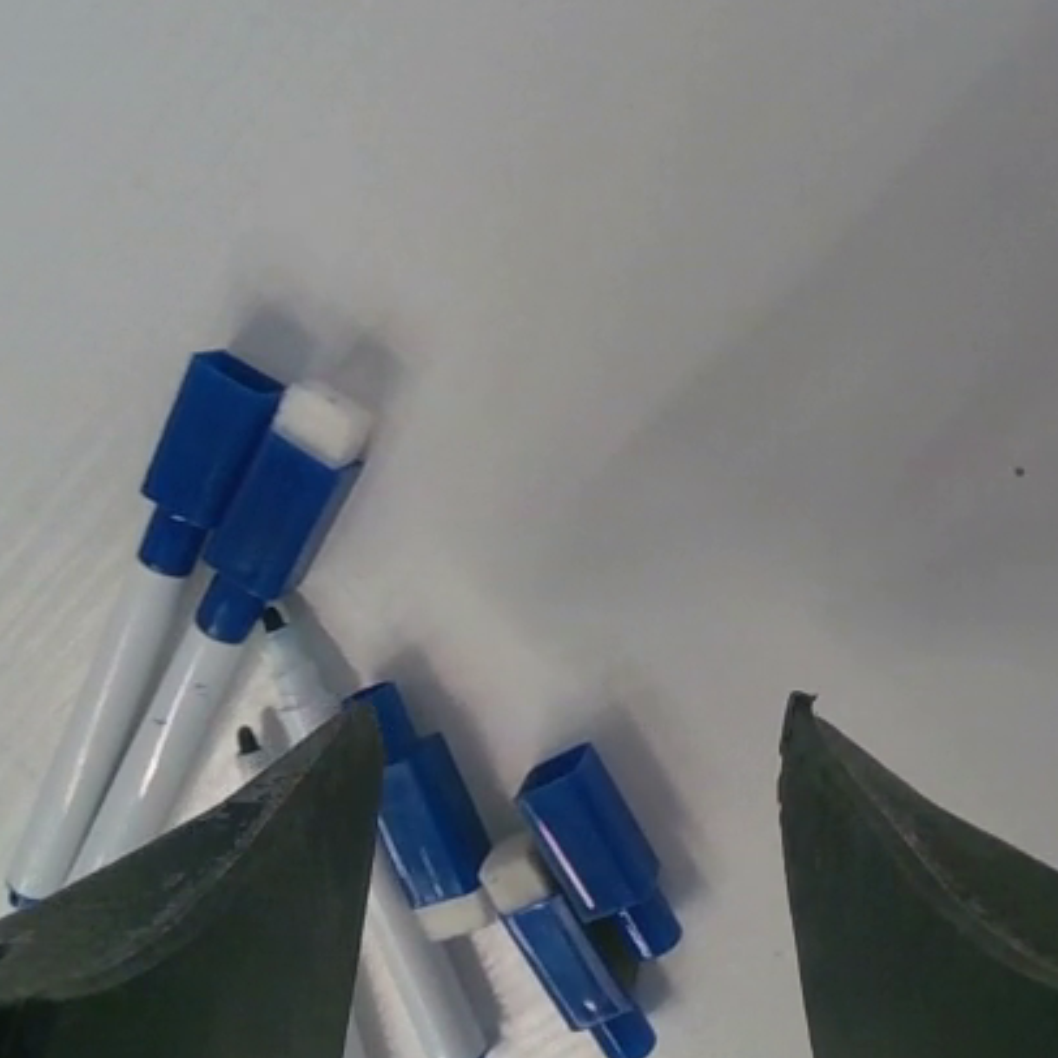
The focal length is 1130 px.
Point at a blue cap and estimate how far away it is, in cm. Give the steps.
Location: (233, 394)
Edge pixels: (152, 565), (242, 363)
Apparent size = √((242 − 152)² + (565 − 363)²) = 221 px
True size ≈ 3.4 cm
Depth = focal length × true size / apparent size = 1130 × 3.4 / 221 = 17.4 cm
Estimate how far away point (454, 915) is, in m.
0.18
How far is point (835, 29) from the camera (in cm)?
14.4
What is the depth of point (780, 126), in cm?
14.8
